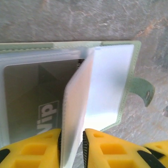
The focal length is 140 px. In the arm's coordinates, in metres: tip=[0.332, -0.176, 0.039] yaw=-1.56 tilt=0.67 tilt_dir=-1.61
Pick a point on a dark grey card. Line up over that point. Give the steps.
Dark grey card: pixel (33, 96)
Spot straight below the gripper: (72, 133)
Gap right in the picture ≈ -0.012 m
Gap up in the picture ≈ 0.021 m
Picture right, in the arm's axes = (cos(yaw), sin(yaw)) = (cos(-1.56), sin(-1.56)) = (0.011, -1.000)
Picture up, in the arm's axes = (-sin(yaw), cos(yaw)) = (1.000, 0.011)
Move = gap right * picture right + gap up * picture up = -0.012 * (0.011, -1.000) + 0.021 * (1.000, 0.011) = (0.021, 0.012) m
New position = tip + move = (0.332, -0.176) + (0.021, 0.012) = (0.353, -0.164) m
Distance to move = sqrt(0.021^2 + 0.012^2) = 0.024 m
Already lined up (within 0.02 m)? 0.024 >= 0.02, so no
